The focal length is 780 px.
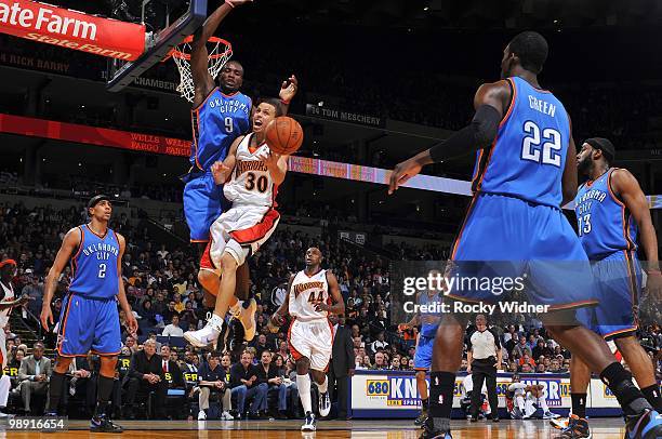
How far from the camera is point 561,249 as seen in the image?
3803mm

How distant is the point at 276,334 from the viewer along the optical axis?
16.4m

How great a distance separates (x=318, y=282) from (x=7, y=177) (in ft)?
62.0

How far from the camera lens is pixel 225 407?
1237 centimetres

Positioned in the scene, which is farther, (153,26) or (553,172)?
(153,26)

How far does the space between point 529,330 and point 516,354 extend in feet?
11.7

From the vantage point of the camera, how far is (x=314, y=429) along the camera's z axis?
27.6 feet

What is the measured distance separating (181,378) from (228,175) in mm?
7329

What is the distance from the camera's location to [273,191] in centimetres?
600

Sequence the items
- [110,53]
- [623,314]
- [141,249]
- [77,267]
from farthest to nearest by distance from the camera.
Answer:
[141,249] → [110,53] → [77,267] → [623,314]

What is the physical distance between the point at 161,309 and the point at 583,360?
14.1m

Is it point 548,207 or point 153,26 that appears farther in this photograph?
point 153,26

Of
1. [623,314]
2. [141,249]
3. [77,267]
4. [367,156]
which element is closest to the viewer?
[623,314]

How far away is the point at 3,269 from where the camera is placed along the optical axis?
27.9 feet

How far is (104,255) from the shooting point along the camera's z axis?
789cm

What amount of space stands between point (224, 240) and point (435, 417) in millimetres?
2578

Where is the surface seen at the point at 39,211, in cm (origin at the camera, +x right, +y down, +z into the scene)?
(-856, -24, 2278)

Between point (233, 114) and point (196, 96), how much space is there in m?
0.31

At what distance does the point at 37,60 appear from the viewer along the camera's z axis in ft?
78.9

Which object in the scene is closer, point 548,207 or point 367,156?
point 548,207

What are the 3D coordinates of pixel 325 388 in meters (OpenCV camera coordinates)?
(-0.08, 2.16, 9.90)

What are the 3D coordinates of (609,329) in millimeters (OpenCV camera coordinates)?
(1942, 766, 5410)

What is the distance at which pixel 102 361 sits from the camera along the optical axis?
7.87 metres
